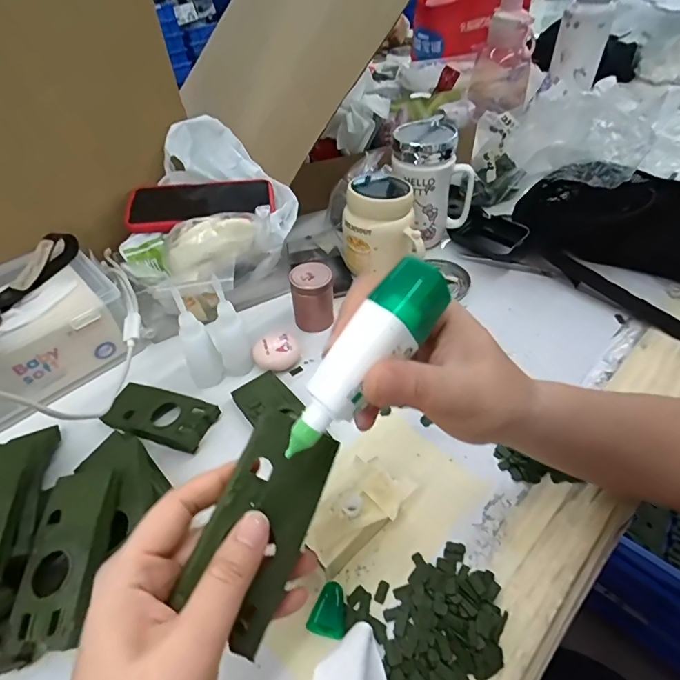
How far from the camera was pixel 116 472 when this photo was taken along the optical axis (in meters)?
0.30

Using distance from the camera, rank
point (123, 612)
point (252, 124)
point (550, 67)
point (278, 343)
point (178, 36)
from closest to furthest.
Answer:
point (123, 612)
point (278, 343)
point (252, 124)
point (550, 67)
point (178, 36)

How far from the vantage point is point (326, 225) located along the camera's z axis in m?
0.62

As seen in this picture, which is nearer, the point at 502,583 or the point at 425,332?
the point at 425,332

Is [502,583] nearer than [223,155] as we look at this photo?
Yes

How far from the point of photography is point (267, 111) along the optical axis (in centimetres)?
58.9

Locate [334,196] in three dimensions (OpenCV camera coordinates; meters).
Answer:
(-0.007, -0.193, 0.571)

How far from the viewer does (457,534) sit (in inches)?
12.74

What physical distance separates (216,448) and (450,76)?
63.8 cm

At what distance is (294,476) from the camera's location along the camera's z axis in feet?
0.72

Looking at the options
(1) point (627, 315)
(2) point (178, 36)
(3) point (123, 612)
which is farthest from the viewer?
(2) point (178, 36)

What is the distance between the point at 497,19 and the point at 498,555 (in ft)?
2.73

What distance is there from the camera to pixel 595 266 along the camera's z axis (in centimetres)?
51.8

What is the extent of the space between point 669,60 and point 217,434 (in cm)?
140.7

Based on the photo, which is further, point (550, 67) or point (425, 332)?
point (550, 67)

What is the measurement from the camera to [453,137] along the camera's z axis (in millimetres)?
494

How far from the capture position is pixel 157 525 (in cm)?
19.7

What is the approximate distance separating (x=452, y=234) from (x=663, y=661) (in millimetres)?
941

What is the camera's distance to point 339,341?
179mm

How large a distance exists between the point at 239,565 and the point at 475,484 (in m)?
0.23

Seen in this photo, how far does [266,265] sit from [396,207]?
0.16m

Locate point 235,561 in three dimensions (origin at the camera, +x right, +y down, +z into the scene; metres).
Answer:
(-0.046, 0.097, 0.185)

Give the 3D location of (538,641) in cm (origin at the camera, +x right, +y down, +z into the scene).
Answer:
(13.0, 19.7, 27.7)
